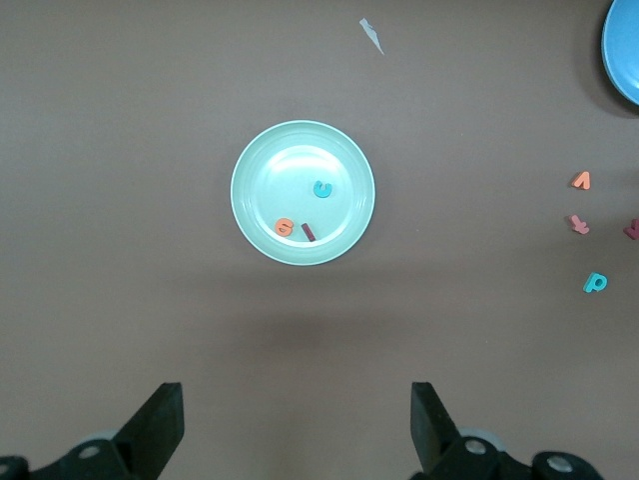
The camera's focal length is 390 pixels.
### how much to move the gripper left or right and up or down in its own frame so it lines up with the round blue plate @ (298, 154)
Move 0.025 m left and 0.154 m up.

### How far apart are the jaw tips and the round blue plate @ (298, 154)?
0.420 m from the fingertips.

